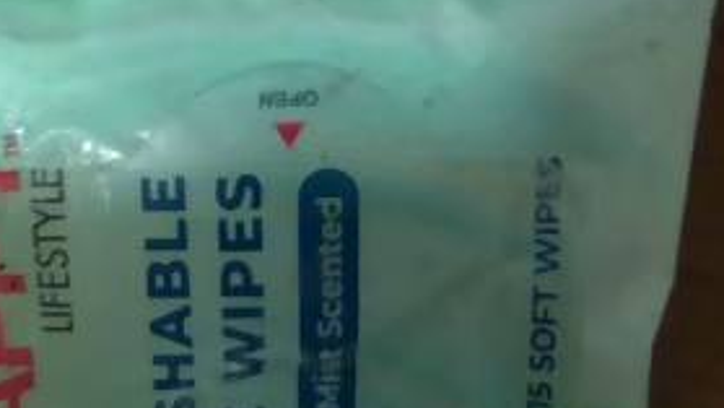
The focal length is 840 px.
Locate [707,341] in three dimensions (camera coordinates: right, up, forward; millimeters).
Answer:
(38, -15, 98)

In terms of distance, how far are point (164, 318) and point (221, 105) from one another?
0.058 ft

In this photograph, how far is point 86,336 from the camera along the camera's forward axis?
0.066 m

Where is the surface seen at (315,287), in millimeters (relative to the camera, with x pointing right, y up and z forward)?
(-4, -7, 69)

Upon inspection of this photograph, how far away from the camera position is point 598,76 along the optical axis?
0.072m

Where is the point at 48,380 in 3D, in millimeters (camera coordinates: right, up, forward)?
(-26, -14, 66)

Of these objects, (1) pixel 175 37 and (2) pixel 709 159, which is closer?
(1) pixel 175 37

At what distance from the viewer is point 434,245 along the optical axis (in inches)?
2.77

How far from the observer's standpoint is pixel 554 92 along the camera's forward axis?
71 millimetres

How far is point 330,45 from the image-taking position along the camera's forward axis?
0.068m

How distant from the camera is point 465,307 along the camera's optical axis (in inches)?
2.82

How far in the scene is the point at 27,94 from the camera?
65 millimetres

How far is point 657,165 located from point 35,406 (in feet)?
0.185

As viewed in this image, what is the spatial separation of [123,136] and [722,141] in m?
0.063

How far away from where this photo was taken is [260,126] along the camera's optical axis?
67 millimetres

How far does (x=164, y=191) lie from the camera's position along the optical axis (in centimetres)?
6.6

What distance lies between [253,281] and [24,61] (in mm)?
26

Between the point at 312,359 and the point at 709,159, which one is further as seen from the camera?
the point at 709,159

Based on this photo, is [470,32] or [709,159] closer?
[470,32]
